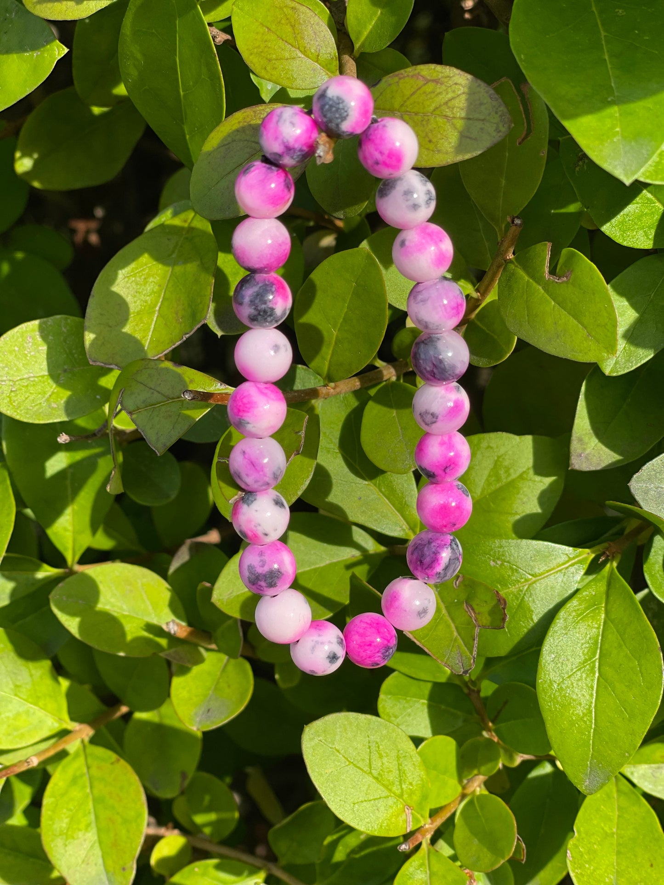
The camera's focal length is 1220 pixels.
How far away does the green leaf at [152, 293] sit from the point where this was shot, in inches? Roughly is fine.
7
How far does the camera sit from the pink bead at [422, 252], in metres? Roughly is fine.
0.16
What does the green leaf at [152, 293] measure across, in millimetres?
16
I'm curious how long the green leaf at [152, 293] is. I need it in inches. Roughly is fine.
1
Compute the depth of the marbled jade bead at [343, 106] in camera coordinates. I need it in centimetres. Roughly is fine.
15
